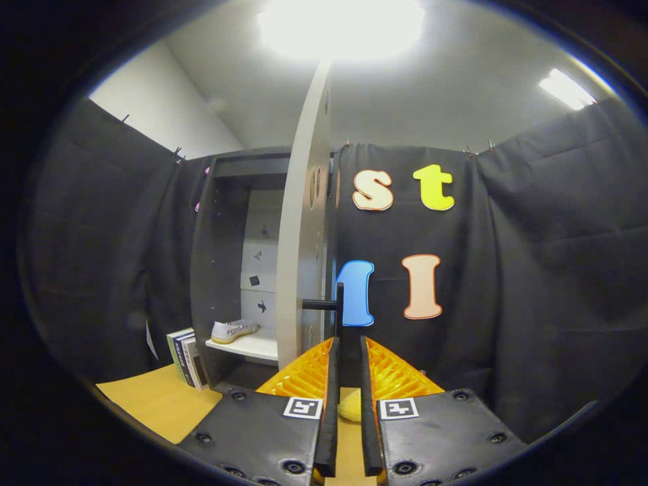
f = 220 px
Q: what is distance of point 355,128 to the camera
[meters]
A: approximately 1.321 meters
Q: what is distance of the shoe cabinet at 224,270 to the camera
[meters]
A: approximately 0.685 meters
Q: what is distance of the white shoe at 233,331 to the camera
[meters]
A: approximately 0.568 meters
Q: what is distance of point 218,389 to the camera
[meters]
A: approximately 0.472 meters
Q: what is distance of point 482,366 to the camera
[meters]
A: approximately 0.585 meters
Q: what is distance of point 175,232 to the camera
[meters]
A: approximately 0.976 meters
